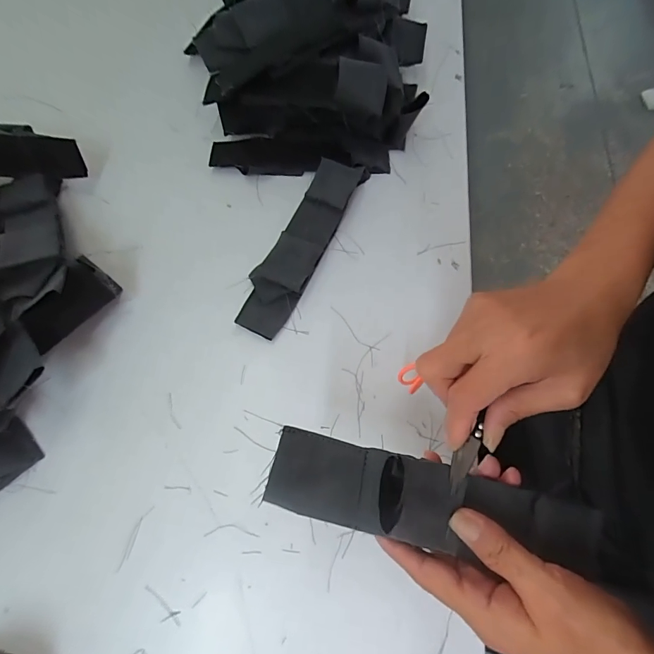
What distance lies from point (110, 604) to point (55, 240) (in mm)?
303

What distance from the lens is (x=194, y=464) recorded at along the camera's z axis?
1.084ft

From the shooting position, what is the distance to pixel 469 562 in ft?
0.71

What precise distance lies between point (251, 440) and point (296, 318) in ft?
0.39

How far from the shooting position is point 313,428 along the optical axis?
0.34 metres

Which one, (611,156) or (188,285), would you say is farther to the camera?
(611,156)

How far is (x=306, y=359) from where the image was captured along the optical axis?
36.5 cm

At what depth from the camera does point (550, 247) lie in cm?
128.9

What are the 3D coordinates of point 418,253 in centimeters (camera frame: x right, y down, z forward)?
(9.4, -7.6, 40.6)

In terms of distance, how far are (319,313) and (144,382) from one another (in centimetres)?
17.3

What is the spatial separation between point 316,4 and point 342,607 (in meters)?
0.55

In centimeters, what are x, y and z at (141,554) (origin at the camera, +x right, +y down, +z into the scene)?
(-14.6, 17.9, 30.8)

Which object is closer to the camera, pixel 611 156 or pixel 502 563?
pixel 502 563

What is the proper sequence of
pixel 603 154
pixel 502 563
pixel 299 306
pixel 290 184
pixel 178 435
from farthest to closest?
1. pixel 603 154
2. pixel 290 184
3. pixel 299 306
4. pixel 178 435
5. pixel 502 563

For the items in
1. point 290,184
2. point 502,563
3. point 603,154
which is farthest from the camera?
point 603,154

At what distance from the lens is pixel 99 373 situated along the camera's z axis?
1.181 feet

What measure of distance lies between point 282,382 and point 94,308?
179mm

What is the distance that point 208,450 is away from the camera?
1.097ft

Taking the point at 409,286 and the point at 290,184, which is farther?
the point at 290,184

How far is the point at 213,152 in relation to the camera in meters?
0.45

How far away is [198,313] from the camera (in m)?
0.38

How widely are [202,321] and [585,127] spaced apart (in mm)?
1637

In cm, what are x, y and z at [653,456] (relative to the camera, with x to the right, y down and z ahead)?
(18.7, 7.4, 22.5)
